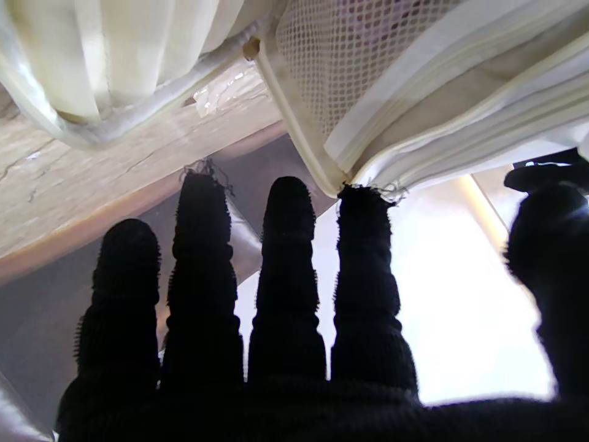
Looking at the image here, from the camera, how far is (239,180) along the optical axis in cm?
63.0

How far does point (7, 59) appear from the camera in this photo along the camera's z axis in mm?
82

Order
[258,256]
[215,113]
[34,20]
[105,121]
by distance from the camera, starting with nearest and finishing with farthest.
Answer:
[34,20] → [105,121] → [215,113] → [258,256]

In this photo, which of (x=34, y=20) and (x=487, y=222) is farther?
(x=487, y=222)

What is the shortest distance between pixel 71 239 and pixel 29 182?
0.818ft

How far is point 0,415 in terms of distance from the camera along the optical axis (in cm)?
34.3

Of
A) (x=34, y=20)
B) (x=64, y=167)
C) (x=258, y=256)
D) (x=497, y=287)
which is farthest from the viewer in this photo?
(x=497, y=287)

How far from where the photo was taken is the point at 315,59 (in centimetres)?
17.1

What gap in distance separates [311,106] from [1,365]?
456 millimetres

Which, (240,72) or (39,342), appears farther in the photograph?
(39,342)

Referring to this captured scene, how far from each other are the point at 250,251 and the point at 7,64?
0.510 metres

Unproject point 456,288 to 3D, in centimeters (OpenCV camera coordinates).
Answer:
(41.8, 17.5, 91.6)

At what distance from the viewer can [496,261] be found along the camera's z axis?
1.054 metres

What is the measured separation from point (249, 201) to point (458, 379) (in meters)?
0.644

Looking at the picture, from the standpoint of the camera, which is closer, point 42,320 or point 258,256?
point 42,320

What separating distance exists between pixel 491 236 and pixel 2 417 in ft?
3.929

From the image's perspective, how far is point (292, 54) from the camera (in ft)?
0.607

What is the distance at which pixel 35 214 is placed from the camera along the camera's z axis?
31.2 cm

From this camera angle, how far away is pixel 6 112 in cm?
14.1

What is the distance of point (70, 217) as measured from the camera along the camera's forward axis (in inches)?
16.14

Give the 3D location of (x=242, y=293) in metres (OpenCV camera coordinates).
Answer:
(-0.087, 0.120, 0.551)

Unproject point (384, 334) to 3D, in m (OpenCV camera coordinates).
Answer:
(0.026, 0.033, 0.101)

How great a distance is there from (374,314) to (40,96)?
126 millimetres
